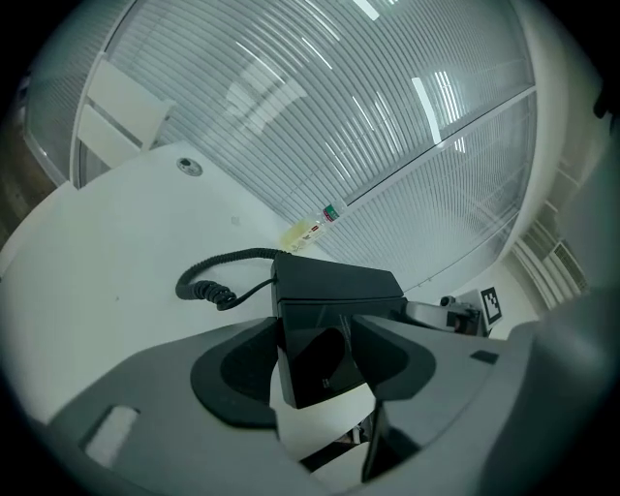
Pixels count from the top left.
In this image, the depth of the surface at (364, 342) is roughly 7.1 centimeters.
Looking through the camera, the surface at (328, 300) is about 10.4 centimeters away.
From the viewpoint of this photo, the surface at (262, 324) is 7.4 centimeters away.
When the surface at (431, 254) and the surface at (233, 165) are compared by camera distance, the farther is the surface at (431, 254).
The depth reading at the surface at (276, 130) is 33.9 centimeters.
